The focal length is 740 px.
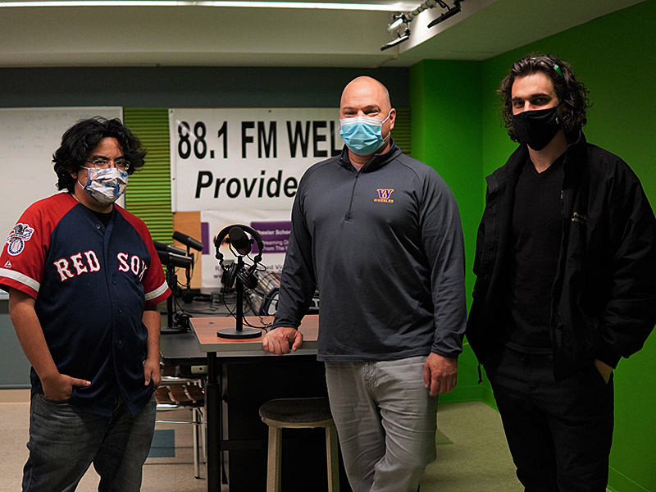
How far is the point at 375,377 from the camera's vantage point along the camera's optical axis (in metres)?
2.41

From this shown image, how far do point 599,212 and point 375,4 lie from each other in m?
2.86

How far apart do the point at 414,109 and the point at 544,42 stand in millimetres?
1363

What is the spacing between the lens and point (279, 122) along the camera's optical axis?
18.6ft

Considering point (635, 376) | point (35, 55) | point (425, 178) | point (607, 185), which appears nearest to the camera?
point (607, 185)

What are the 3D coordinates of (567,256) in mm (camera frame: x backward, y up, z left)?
(-2074, -29, -669)

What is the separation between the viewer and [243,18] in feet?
16.5

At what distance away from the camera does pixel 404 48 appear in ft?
16.5

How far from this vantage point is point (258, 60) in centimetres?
539

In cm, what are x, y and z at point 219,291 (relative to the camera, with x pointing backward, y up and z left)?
(-539, -33, 79)

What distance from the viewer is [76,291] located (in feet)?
7.15

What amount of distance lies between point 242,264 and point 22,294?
1045mm

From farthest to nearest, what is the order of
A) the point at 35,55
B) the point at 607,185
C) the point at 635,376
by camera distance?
the point at 35,55 > the point at 635,376 > the point at 607,185

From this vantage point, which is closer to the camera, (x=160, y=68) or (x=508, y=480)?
(x=508, y=480)

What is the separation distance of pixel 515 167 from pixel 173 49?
3356 millimetres

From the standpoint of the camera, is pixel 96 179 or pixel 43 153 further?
pixel 43 153

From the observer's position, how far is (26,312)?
211cm

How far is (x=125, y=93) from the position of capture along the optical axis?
5547 mm

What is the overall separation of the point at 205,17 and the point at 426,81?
5.30ft

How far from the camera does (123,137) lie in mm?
2389

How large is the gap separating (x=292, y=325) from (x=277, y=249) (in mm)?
3149

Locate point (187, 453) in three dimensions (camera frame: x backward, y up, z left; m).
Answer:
(-4.36, -1.21, 0.82)

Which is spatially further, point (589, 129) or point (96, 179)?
point (589, 129)
